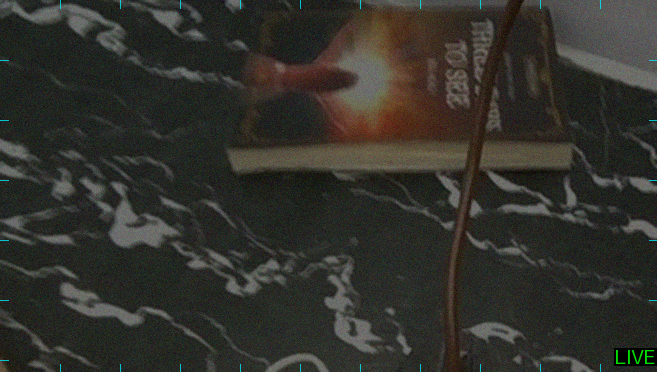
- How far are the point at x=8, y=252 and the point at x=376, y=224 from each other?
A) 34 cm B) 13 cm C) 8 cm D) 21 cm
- D
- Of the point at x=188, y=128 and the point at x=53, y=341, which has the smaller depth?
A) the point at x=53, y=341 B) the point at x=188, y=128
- A
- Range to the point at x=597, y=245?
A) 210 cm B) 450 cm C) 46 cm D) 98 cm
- C
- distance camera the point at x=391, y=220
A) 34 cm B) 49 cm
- B
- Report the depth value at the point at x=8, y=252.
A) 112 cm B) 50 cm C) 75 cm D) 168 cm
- B
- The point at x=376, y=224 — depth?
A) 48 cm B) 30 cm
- A
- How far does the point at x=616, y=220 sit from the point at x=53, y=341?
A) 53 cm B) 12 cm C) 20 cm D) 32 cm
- D
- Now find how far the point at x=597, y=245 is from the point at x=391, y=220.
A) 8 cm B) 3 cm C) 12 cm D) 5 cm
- C
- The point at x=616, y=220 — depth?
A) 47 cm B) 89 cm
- A
